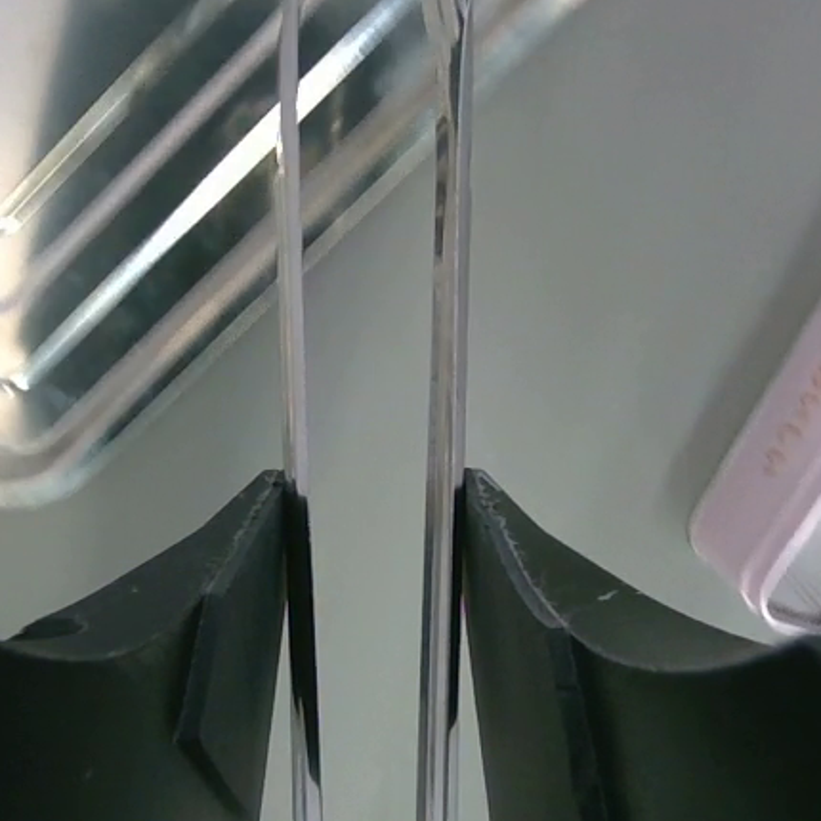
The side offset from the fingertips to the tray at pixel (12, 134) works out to 13.1 centimeters left.
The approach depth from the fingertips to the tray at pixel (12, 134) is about 16.0 centimeters.
